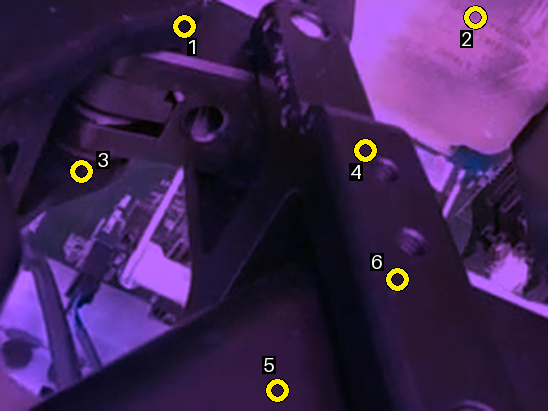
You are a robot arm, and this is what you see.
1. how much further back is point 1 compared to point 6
The gap is 31 mm.
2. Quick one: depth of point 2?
About 135 mm.
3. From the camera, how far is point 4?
Maybe 87 mm.
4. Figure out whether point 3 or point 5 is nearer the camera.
Pretty sure it's point 5.
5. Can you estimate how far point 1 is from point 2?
Somewhere around 55 mm.
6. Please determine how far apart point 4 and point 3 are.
35 mm or so.
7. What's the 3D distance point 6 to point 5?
They're about 14 mm apart.
